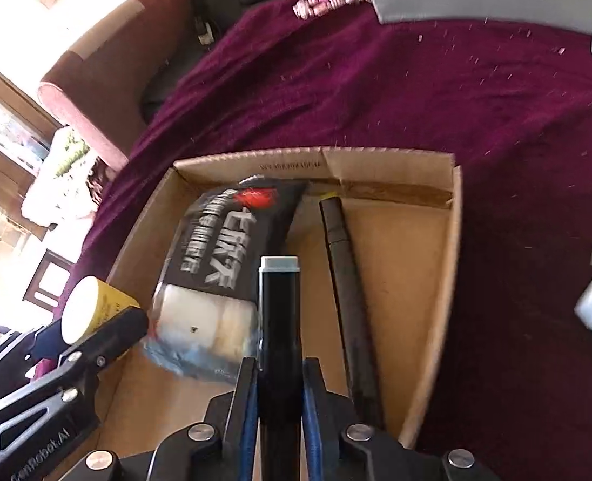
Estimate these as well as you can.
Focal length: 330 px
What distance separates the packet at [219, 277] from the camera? 16.2 centimeters
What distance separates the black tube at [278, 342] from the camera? 10.4 centimeters
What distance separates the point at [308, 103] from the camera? 27.4 centimeters
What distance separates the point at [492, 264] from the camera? 14.9 centimeters
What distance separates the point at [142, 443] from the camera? 16.7 centimeters
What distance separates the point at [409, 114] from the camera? 22.3 centimeters
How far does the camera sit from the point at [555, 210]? 14.6 centimeters
